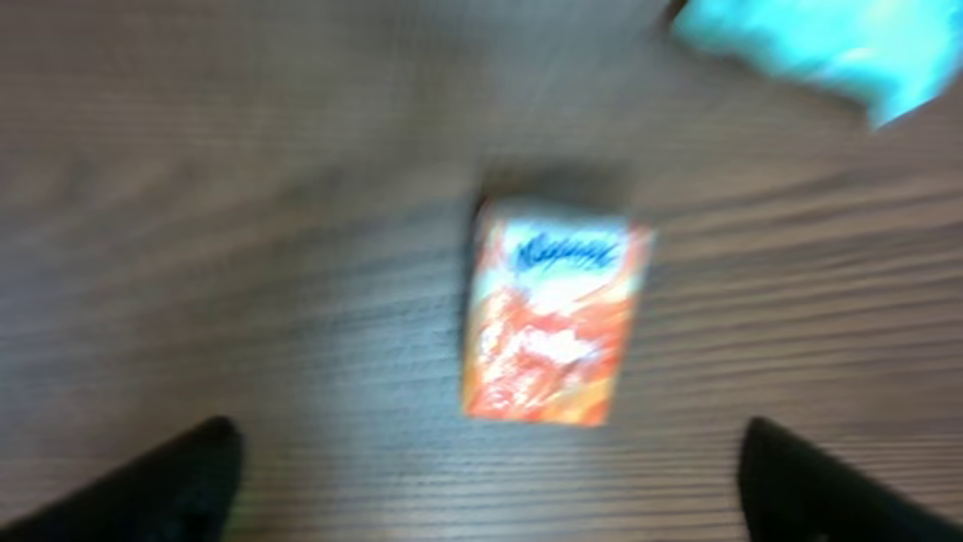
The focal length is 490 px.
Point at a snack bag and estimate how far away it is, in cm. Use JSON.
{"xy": [563, 256], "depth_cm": 14.6}
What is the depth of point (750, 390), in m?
0.20
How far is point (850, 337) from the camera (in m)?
0.19
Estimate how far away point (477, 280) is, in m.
0.15
